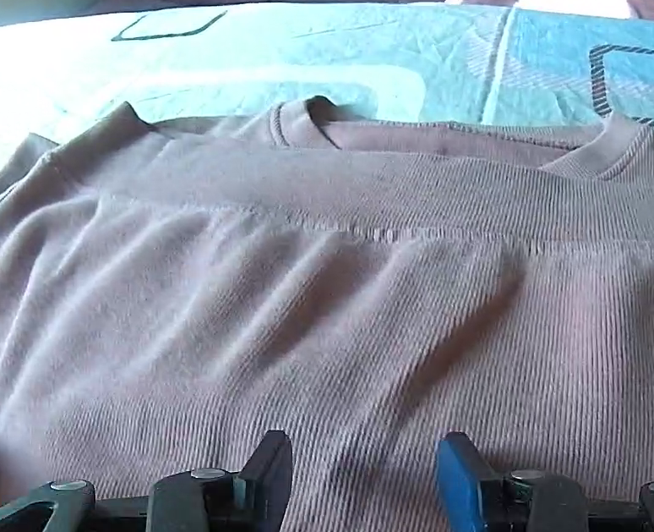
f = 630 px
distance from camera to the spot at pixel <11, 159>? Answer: Roughly 35.9 cm.
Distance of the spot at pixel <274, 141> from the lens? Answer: It's 34.0 cm away.
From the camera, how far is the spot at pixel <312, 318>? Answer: 22.0 cm.
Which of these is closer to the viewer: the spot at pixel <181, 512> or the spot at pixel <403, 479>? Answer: The spot at pixel <181, 512> is closer to the camera.
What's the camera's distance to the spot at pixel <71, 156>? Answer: 34.2 cm.
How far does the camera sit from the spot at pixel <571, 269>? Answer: The depth is 22.2 cm.
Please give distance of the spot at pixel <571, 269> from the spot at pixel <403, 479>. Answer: About 10.4 cm apart.
